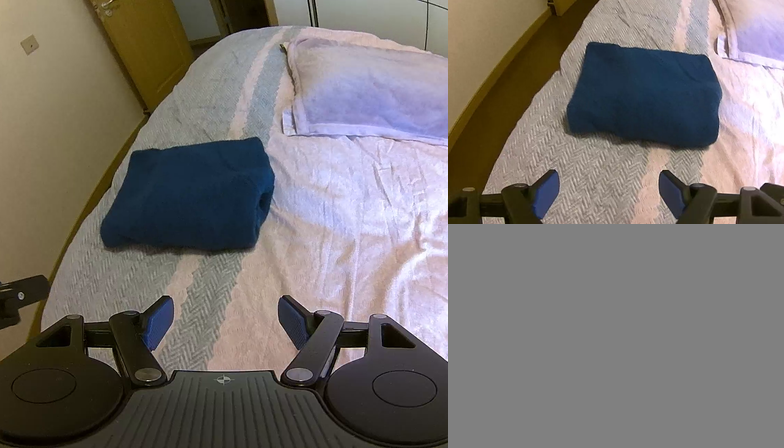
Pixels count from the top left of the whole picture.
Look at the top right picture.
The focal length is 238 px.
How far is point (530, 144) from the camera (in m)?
0.429
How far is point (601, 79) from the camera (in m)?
0.490
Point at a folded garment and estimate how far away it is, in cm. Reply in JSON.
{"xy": [643, 92], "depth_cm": 45.3}
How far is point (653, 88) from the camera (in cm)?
45.8
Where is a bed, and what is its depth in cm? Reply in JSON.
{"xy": [601, 184], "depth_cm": 38.9}
